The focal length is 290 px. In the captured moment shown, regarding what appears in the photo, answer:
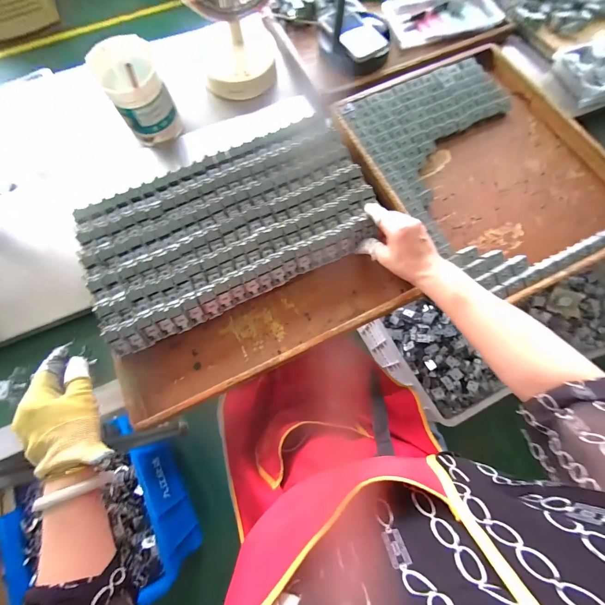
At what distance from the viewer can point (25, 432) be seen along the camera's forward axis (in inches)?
12.64

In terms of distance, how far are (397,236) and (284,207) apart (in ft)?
0.633

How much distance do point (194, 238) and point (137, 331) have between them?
0.542ft

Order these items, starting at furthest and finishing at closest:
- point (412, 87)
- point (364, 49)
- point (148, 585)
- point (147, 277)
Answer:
point (148, 585) → point (364, 49) → point (412, 87) → point (147, 277)

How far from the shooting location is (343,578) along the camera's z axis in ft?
0.611

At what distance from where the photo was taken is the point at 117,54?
0.540 meters

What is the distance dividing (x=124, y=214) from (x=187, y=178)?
12.6 cm

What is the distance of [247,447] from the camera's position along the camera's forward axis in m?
0.536

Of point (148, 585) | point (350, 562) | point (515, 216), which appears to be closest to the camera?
point (350, 562)

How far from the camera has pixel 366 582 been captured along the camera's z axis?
0.597 ft

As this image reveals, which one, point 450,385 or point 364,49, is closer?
point 364,49

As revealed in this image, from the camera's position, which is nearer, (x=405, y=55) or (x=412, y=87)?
(x=412, y=87)

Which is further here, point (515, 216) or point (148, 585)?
point (148, 585)

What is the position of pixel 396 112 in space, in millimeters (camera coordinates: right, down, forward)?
(189, -380, 585)

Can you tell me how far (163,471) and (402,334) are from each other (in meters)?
0.953

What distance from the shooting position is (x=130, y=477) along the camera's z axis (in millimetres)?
935

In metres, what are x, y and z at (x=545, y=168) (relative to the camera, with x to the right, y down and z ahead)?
(0.461, -0.255, 0.556)

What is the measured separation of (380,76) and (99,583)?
3.302 ft

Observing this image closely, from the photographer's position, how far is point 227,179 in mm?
512

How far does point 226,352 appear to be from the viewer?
478mm

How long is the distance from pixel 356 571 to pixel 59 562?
0.309 metres

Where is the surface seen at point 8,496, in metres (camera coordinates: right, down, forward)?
(-0.478, 0.315, 0.475)

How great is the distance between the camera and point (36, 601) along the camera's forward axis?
27.8 cm
